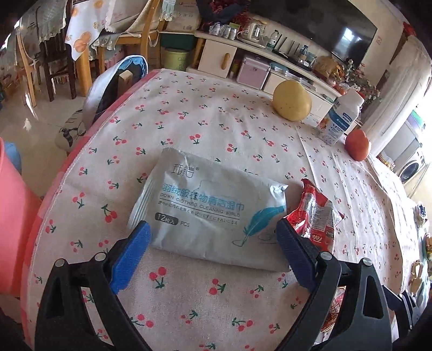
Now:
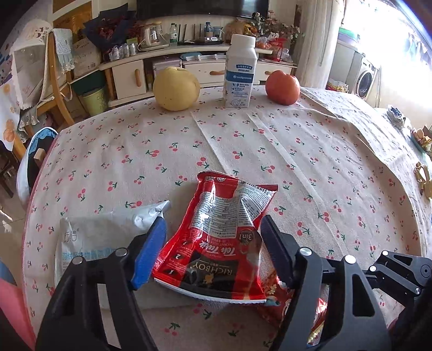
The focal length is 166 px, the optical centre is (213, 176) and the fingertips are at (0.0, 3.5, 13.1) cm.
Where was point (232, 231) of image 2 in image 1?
[322, 227]
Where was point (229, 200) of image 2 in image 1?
[321, 207]
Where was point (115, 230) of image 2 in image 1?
[248, 189]
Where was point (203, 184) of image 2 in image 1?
[307, 187]
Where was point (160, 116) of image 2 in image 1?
[272, 115]
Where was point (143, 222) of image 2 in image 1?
[275, 193]
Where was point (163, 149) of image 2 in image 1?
[277, 144]
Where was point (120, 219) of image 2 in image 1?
[256, 181]
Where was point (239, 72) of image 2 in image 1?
[342, 118]
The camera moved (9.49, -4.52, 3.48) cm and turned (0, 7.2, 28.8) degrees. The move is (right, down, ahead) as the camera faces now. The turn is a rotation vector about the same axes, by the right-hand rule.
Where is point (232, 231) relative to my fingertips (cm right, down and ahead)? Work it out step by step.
Same point in image 1: (322, 227)
Lens distortion: too large to triangulate
Depth by eye ≈ 11.5 cm
Right of the camera ≈ 1.4 cm
Down from the camera ≈ 4.0 cm
Offset = (right, down, depth) − fingertips = (1.4, 4.0, 11.5) − (0.0, 3.5, 13.1) = (1.4, 0.5, -1.6) cm
Would the fingertips close on that exact spot? yes
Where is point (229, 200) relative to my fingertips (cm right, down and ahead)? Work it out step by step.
Same point in image 1: (321, 207)
Lens distortion: too large to triangulate
Depth by eye ≈ 13.9 cm
Right of the camera = (x − centre x) × depth / focal length = (229 − 213) × 13.9 / 166 = 1.3 cm
Down from the camera = (y − centre y) × depth / focal length = (200 − 176) × 13.9 / 166 = 2.0 cm
Offset = (right, down, depth) − fingertips = (1.3, 2.0, 13.9) − (0.0, 3.5, 13.1) = (1.3, -1.5, 0.8) cm
Would the fingertips close on that exact spot? maybe
